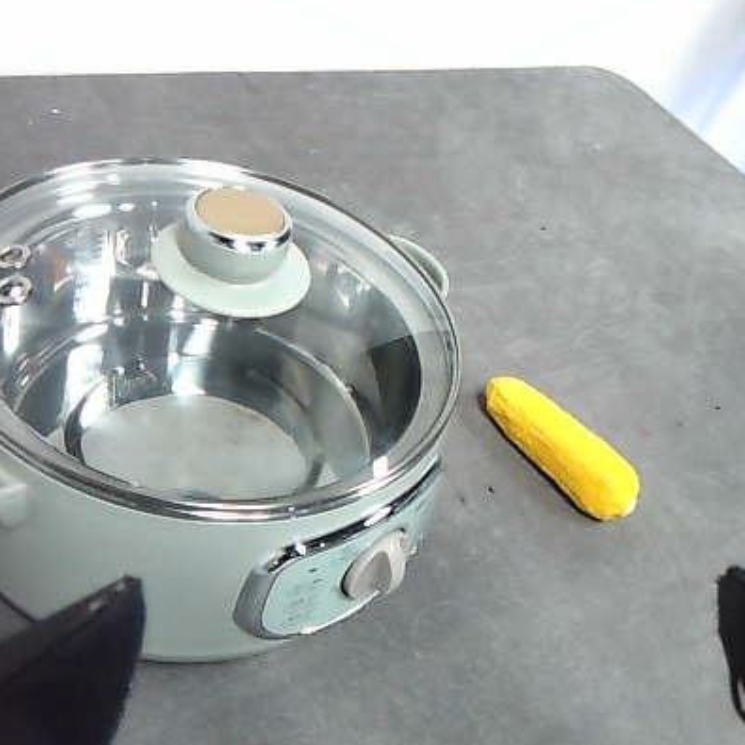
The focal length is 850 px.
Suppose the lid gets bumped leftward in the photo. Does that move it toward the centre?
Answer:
no
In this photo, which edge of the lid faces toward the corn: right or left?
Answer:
right
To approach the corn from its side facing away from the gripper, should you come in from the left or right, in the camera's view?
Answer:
right
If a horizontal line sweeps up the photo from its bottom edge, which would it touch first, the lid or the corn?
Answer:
the corn
